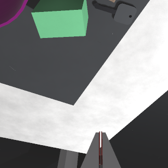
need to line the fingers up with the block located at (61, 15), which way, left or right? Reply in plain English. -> I'm going with left.
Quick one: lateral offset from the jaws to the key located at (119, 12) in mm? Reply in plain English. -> For the key located at (119, 12): 28 mm to the right.
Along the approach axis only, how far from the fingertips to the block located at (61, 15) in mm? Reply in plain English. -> About 130 mm along the axis.
